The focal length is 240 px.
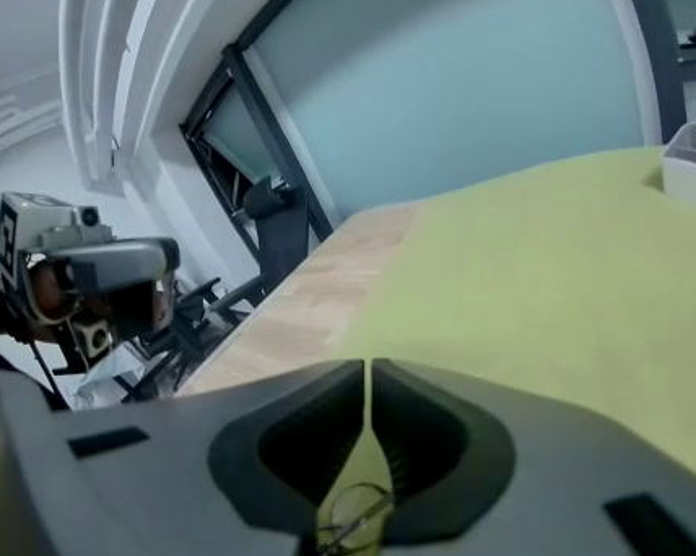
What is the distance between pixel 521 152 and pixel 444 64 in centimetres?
44.4

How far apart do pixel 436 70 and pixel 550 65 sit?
0.41m

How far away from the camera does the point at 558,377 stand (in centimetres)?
16.4

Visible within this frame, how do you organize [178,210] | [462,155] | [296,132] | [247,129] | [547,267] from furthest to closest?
[178,210] → [247,129] → [296,132] → [462,155] → [547,267]

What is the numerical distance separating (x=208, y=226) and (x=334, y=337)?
1740mm

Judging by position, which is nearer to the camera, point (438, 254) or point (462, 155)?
point (438, 254)

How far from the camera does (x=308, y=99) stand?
99.8 cm

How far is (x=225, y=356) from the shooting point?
17.99 inches

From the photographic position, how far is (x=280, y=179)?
1570 mm

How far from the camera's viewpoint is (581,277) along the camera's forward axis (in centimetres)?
21.6

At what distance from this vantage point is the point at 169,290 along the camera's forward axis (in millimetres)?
198

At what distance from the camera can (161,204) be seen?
182.4cm

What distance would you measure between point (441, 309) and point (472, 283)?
0.191ft

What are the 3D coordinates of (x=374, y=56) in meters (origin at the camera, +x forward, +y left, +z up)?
(0.729, -0.093, 0.874)

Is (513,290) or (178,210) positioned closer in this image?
(513,290)

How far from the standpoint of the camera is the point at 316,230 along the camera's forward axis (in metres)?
1.41

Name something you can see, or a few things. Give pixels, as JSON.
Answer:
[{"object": "glasses", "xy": [350, 516]}]

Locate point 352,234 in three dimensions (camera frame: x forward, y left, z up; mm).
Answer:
(692, -11, 123)
